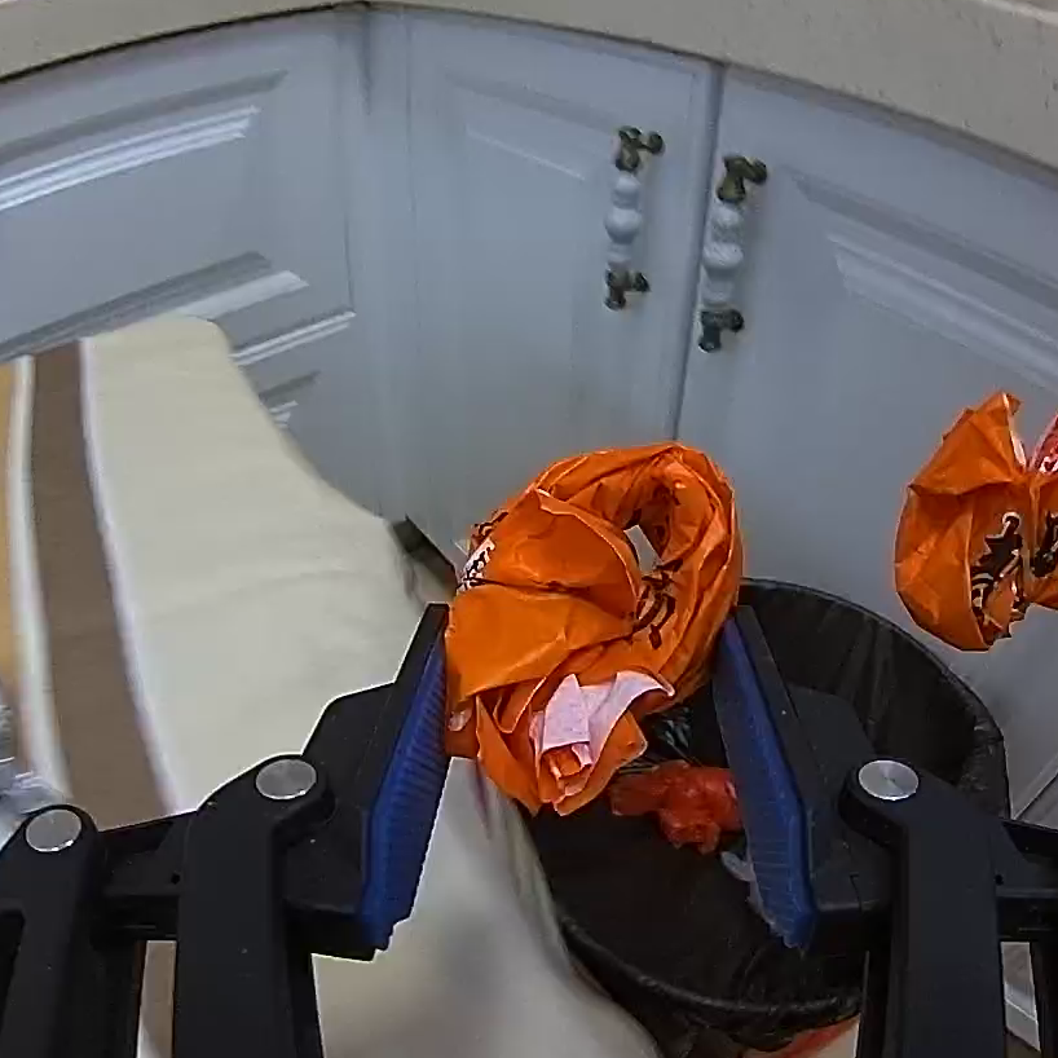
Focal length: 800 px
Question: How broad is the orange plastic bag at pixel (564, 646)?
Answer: About 3.6 centimetres.

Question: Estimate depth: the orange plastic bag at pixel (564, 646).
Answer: About 10.3 centimetres.

